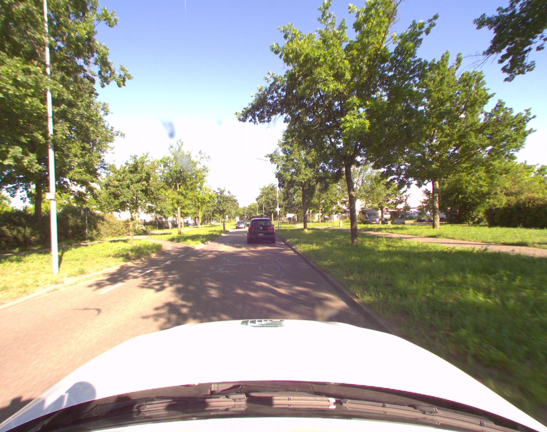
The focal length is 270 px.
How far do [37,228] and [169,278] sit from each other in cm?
1703

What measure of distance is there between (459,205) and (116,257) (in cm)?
3025

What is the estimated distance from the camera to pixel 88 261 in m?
9.94

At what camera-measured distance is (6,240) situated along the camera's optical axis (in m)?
14.9

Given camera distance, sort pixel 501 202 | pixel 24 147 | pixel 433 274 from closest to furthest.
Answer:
pixel 433 274 → pixel 24 147 → pixel 501 202

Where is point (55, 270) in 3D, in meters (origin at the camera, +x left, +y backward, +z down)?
(6.53, -7.55, 1.61)

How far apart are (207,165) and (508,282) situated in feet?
84.2

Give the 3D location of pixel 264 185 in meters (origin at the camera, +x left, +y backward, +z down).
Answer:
(3.02, -79.96, -9.14)

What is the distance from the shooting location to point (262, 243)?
690 inches

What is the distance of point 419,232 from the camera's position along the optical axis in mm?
16310

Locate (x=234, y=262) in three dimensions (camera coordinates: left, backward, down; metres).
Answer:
(1.45, -9.60, 1.69)

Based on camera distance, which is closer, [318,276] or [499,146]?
[318,276]

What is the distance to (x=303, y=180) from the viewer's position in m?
21.5

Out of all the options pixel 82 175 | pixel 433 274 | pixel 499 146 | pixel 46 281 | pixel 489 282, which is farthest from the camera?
pixel 82 175

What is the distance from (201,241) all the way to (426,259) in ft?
44.4

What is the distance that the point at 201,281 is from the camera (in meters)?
6.61

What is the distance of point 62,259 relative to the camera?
411 inches

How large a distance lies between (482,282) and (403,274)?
1284mm

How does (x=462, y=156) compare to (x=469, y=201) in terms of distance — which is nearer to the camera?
(x=462, y=156)

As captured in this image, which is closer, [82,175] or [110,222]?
[82,175]

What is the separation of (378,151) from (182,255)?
9.80 m

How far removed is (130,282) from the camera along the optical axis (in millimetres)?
6979

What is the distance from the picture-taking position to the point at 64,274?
7.65 meters
